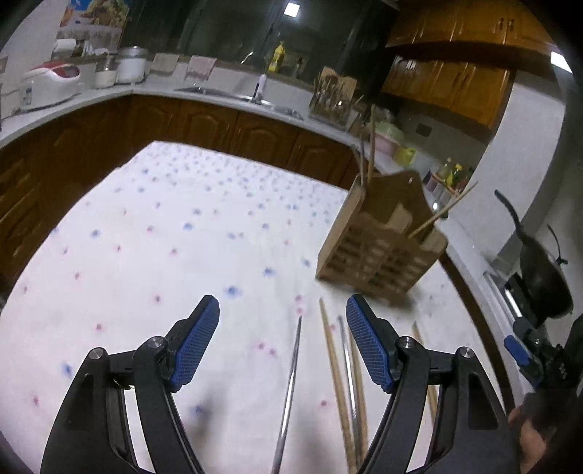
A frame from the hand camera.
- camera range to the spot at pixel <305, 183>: 54.8 cm.
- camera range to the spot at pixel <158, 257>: 23.8 cm.
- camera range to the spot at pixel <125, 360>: 6.3 cm.
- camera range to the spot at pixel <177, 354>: 6.8 cm.
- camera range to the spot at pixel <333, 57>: 134.8 cm.
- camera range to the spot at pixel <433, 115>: 111.6 cm.
